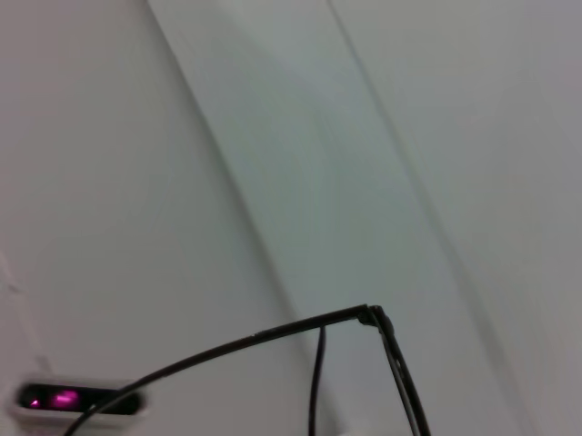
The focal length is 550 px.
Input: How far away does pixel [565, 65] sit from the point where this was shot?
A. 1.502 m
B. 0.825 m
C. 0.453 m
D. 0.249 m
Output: C
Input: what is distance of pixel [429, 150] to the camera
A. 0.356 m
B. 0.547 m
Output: B
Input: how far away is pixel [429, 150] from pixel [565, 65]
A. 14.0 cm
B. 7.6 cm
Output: A
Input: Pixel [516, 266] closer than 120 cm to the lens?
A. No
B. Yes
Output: B
